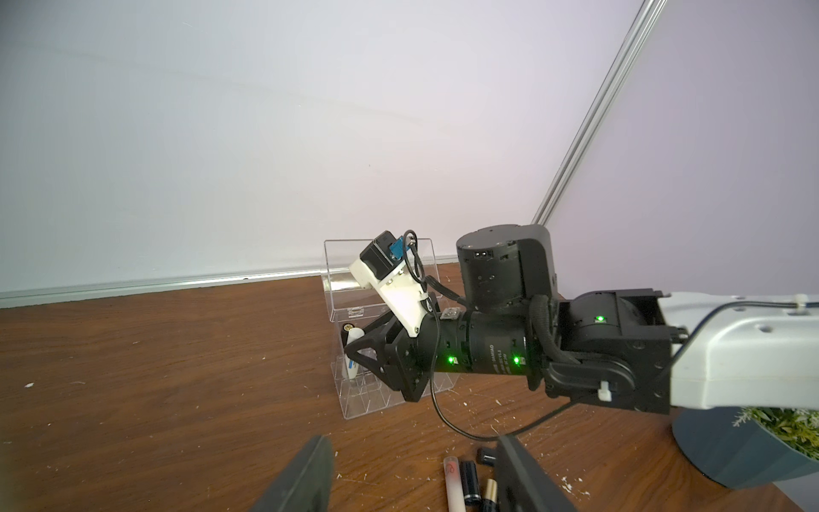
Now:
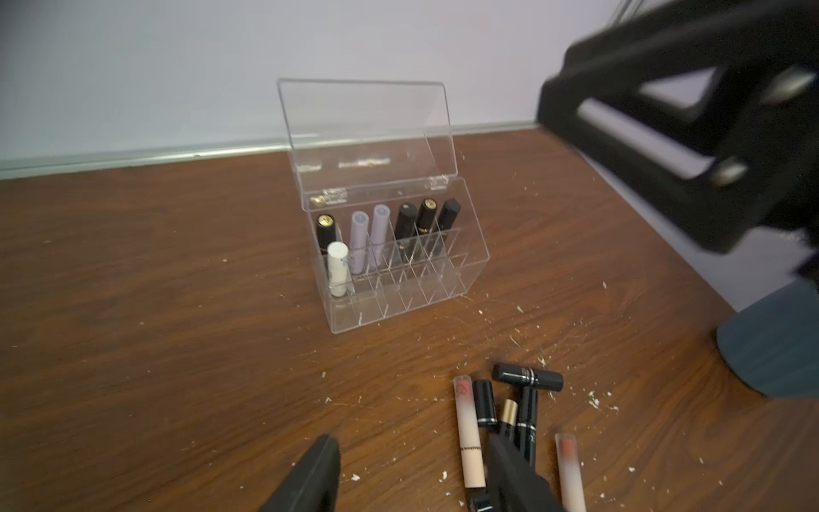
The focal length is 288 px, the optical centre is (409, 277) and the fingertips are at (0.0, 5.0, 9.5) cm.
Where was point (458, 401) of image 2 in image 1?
[448, 480]
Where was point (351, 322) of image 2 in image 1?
[360, 410]
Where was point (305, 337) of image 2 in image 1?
[322, 422]
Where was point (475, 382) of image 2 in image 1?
[461, 463]
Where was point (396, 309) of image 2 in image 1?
[396, 399]
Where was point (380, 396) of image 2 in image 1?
[382, 474]
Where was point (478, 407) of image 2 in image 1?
[464, 485]
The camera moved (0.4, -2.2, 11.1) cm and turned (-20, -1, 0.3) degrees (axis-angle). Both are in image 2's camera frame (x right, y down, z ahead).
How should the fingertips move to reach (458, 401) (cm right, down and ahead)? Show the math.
In image 1: (448, 480)
Lens distortion: small, but non-square pixels can throw off triangulation
Depth ≈ 29.1 cm
Right of the camera ≈ 4.9 cm
Down from the camera ≈ 11.6 cm
From the fingertips = (right, down, depth) − fingertips = (4.9, 11.6, 29.1) − (0.0, 5.0, 9.5) = (4.9, 6.6, 19.6) cm
Would closing now pinch that exact spot? no
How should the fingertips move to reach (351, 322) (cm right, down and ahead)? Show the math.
In image 1: (360, 410)
Lens distortion: small, but non-square pixels can throw off triangulation
Depth ≈ 31.5 cm
Right of the camera ≈ -6.4 cm
Down from the camera ≈ 4.5 cm
From the fingertips = (right, down, depth) − fingertips = (-6.4, 4.5, 31.5) − (0.0, 5.0, 9.5) = (-6.4, -0.5, 22.0) cm
Would closing now pinch that exact spot? no
